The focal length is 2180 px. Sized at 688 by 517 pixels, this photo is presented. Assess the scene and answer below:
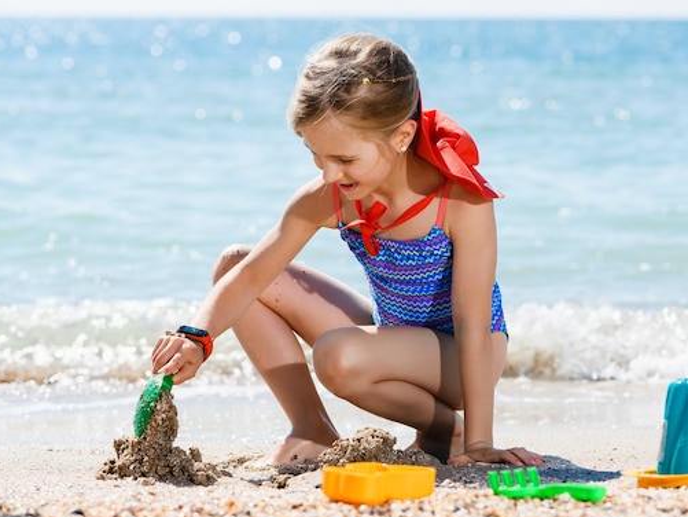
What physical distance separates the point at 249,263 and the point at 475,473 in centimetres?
106

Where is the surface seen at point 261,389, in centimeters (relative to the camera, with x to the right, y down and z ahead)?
(-37, 59, 980)

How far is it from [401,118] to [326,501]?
1.36 meters

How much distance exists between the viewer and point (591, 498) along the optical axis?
4914 millimetres

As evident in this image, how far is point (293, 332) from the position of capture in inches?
283

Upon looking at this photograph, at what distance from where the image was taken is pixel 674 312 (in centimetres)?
1210

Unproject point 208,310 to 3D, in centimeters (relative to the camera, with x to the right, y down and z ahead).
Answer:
(-40, 15, 644)

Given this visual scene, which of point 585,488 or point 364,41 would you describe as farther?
point 364,41

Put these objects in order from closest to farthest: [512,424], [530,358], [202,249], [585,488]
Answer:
[585,488] < [512,424] < [530,358] < [202,249]

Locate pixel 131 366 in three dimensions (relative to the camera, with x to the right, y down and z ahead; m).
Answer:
(-1.02, 0.52, 10.43)

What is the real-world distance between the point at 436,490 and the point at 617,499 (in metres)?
0.47

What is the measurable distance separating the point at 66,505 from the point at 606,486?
1497mm

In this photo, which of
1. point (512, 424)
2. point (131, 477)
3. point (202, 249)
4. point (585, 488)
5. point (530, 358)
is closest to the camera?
point (585, 488)

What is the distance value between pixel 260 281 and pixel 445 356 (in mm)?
602

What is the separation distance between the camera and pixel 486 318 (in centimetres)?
616

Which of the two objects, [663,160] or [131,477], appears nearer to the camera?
[131,477]

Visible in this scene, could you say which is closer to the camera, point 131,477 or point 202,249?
point 131,477

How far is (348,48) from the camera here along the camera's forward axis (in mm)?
5948

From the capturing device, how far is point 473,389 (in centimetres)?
608

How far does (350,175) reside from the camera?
5.83 metres

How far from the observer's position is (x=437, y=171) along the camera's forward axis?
21.1 feet

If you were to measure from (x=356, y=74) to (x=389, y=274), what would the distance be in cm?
95

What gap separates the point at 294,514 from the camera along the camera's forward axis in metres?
4.73
